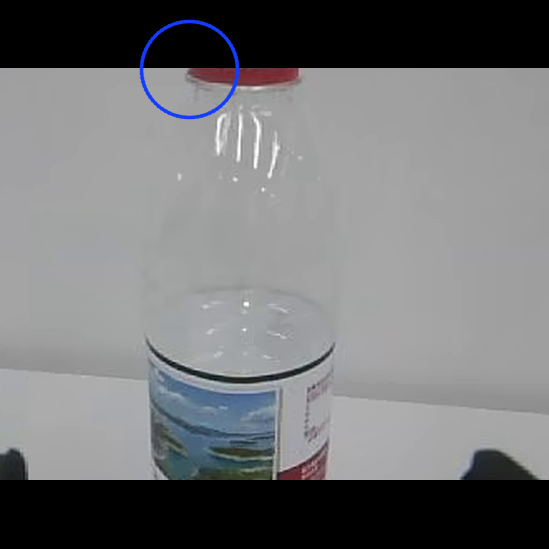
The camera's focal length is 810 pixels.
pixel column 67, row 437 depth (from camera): 0.424 m.
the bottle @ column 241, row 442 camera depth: 0.249 m.
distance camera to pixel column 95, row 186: 0.451 m.
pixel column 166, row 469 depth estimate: 0.267 m.
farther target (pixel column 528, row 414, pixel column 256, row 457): Pixel column 528, row 414.
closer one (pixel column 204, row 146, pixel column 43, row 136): Pixel column 204, row 146.
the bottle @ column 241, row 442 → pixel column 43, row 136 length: 0.257 m.
